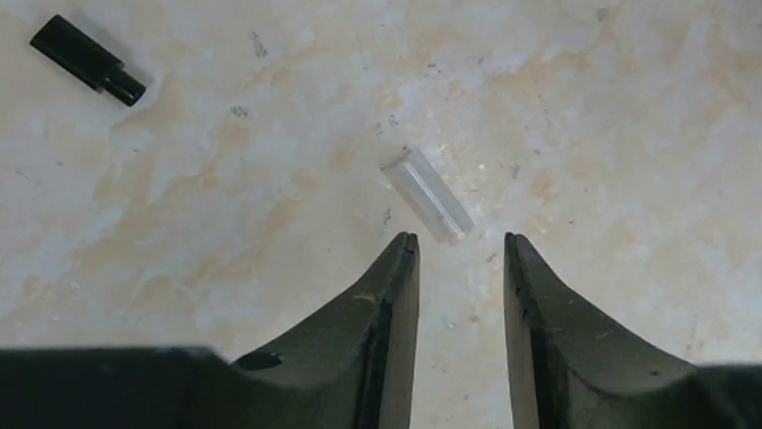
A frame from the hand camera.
Question: For a grab at the centre of this view, which way should the robot correct to get the black cap at x=60, y=41, left or right? Answer in JSON.
Answer: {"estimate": "left"}

Question: Would a sideways shift to the camera's left take the gripper toward or away from the black cap at x=60, y=41? Answer in JSON.
Answer: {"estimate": "toward"}

